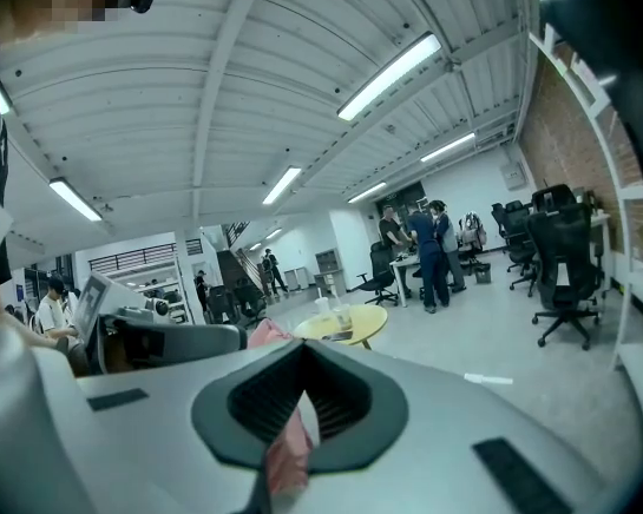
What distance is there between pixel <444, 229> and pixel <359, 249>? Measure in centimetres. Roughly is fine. around 249 centimetres
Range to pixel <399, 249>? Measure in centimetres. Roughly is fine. around 280 centimetres
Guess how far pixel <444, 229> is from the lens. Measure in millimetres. around 2443 millimetres
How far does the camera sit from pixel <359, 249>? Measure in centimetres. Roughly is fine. around 477 centimetres
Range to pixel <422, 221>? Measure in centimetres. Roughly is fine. around 219 centimetres
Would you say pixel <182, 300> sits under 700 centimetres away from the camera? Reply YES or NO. YES
